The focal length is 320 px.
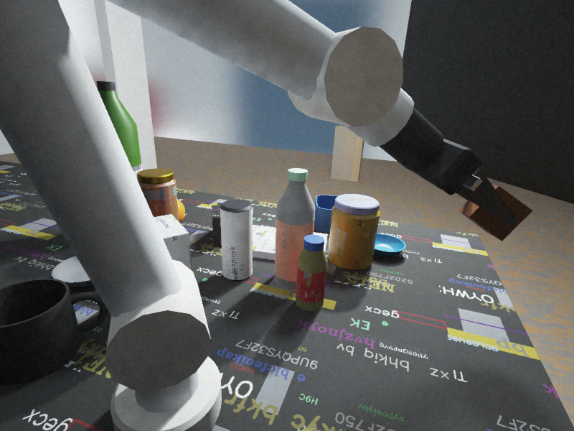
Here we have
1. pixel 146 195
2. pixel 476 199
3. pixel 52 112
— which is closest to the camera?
pixel 52 112

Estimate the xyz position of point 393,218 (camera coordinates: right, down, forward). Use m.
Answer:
(0.859, 0.020, 2.616)

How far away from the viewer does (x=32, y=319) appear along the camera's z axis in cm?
34.2

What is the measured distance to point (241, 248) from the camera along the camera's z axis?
0.536 m

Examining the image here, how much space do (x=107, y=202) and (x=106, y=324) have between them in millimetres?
311

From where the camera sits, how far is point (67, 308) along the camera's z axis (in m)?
0.381

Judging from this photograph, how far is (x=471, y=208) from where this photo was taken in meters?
0.411

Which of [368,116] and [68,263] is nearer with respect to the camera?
[368,116]

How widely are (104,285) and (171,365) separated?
86mm

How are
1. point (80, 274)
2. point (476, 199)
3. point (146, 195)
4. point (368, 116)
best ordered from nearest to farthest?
point (368, 116) → point (476, 199) → point (80, 274) → point (146, 195)

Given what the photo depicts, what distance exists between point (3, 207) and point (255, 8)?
93.0 cm

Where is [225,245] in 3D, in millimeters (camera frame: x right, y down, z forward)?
(-102, 49, 537)

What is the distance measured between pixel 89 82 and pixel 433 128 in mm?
305

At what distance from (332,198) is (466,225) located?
2.129m

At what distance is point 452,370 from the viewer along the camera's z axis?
15.73 inches

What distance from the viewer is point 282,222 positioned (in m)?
0.510

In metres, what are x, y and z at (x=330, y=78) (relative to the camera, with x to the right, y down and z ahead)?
(0.035, -0.110, 0.262)

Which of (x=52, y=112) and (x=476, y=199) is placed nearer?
(x=52, y=112)

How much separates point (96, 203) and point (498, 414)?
0.436m

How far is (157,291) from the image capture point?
25.5 centimetres

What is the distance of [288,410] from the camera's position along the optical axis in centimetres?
34.1

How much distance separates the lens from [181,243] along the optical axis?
434 millimetres

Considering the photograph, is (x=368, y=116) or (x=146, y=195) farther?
(x=146, y=195)
